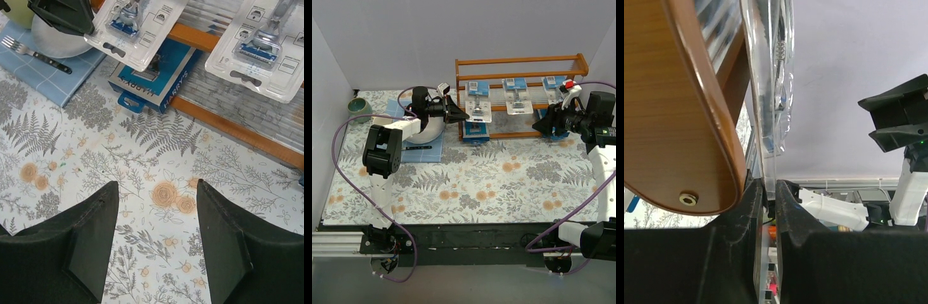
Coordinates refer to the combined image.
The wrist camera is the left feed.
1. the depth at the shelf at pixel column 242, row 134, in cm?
39 cm
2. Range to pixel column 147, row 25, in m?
0.32 m
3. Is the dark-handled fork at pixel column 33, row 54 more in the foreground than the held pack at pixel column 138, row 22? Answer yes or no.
No
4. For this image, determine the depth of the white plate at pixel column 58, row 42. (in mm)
553 mm
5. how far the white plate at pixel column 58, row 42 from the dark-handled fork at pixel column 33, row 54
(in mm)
77 mm
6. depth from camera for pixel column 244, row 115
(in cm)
42 cm
